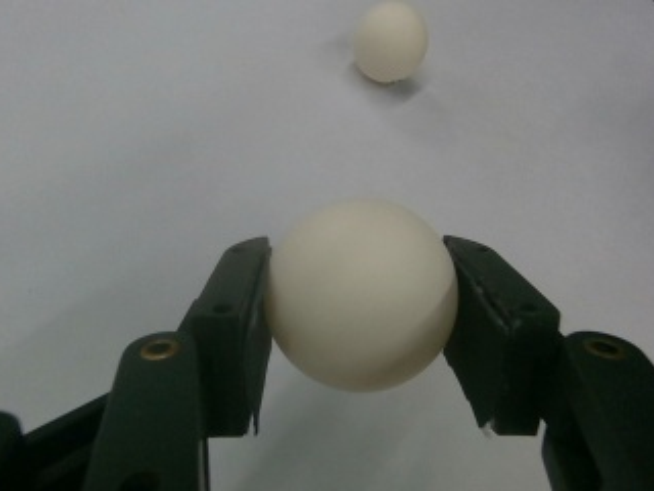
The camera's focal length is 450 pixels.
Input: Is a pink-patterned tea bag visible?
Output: no
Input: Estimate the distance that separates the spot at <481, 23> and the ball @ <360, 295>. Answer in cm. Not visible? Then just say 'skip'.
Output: 30.5 centimetres
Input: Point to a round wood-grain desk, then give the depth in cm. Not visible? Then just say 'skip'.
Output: skip
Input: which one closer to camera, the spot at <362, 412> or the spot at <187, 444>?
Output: the spot at <187, 444>
